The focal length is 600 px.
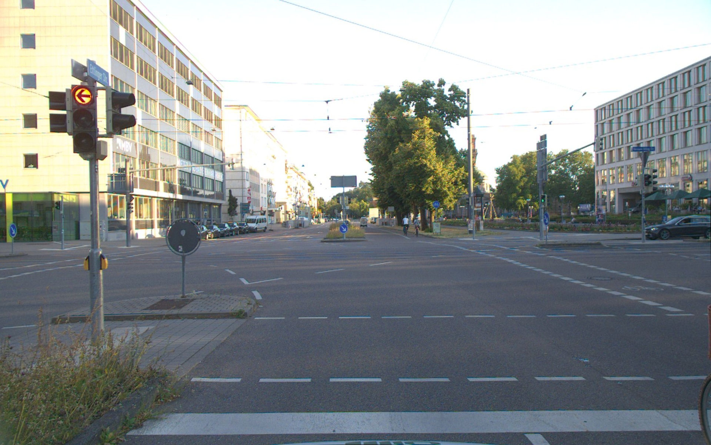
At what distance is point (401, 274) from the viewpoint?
54.8 feet

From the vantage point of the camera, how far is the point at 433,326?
8.99 meters

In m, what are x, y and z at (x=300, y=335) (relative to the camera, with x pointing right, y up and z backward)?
(-0.85, -1.53, -8.27)

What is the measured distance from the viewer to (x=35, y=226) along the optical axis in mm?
48080

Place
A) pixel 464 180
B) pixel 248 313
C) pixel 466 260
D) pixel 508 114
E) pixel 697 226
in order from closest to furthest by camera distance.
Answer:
pixel 248 313 → pixel 466 260 → pixel 508 114 → pixel 697 226 → pixel 464 180

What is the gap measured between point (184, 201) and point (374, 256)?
59.2 meters

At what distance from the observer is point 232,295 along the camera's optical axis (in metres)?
11.7

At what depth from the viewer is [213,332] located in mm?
8386

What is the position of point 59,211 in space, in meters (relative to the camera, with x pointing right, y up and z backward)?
(-24.69, 0.59, -48.94)

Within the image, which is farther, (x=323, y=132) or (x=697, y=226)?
(x=697, y=226)

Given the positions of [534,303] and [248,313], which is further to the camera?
[534,303]

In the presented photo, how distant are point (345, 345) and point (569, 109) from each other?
1861 centimetres

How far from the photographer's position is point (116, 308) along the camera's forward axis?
33.4 ft

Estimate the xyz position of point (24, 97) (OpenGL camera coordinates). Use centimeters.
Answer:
(-2946, 1011, -5227)

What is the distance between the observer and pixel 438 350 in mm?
7340

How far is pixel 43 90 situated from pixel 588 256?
161 feet

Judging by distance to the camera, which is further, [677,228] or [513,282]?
[677,228]

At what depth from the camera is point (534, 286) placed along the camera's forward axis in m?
14.0

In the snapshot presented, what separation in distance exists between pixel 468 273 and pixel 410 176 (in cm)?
4407

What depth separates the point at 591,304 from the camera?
1125 centimetres

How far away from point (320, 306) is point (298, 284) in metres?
3.49

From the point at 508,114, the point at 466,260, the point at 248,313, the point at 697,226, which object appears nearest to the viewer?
the point at 248,313

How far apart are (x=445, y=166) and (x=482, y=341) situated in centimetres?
5261
